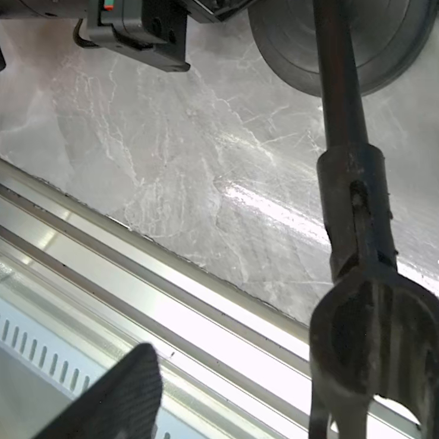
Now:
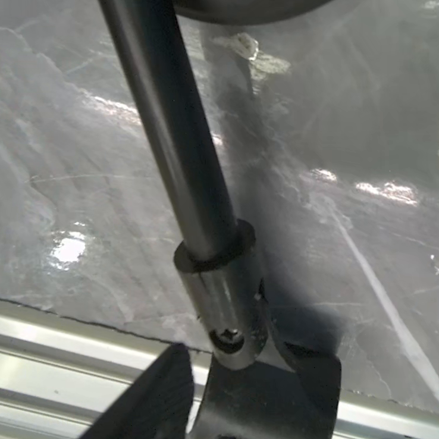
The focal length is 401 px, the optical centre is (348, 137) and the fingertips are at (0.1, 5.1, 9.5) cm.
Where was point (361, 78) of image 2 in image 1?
[396, 132]
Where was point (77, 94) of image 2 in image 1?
[247, 134]
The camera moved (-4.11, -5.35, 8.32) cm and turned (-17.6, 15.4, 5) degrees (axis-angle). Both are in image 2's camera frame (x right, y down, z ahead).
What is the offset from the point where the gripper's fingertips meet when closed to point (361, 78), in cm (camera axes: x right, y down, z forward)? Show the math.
In image 1: (396, 132)
Lens distortion: small
Corrected for the turn = (396, 132) rotated by (17.6, -15.4, -5) degrees = (280, 4)
Disparity in x = 280 - 361 = -81 px
Pixels from centre = 280 - 348 = -68 px
Depth = (focal length * move right - pixels from centre * move ahead) / disparity = (401 * (-4.11) - (-68) * 8.32) / (-81) = (-1648.11 - (-565.76)) / (-81) = -1082.35 / (-81) = 13.4 cm
Right of the camera ≈ 0.4 cm
Down from the camera ≈ -1.8 cm
From the fingertips = (right, down, depth) - fingertips = (0.4, -1.8, 13.4) - (0.1, 5.1, 9.5) = (0.3, -6.9, 3.9) cm
Would closing now pinch that exact spot? no
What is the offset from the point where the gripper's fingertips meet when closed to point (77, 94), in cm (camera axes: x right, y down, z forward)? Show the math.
In image 1: (247, 134)
Lens distortion: small
Corrected for the turn = (247, 134) rotated by (17.6, -15.4, -5) degrees = (105, 14)
Disparity in y = 14 - 94 = -80 px
Pixels from centre = 14 - 137 = -123 px
Depth = (focal length * move down - pixels from centre * move ahead) / disparity = (401 * (-5.35) - (-123) * 8.32) / (-80) = (-2145.35 - (-1023.36)) / (-80) = -1121.99 / (-80) = 14.0 cm
Right of the camera = (x - centre x) * depth / focal length = (77 - 348) * 14.0 / 401 = -9.5 cm
Down from the camera = (y - centre y) * depth / focal length = (94 - 137) * 14.0 / 401 = -1.5 cm
From the fingertips = (right, down, depth) - fingertips = (-9.5, -1.5, 14.0) - (0.1, 5.1, 9.5) = (-9.6, -6.6, 4.5) cm
Would closing now pinch that exact spot? no
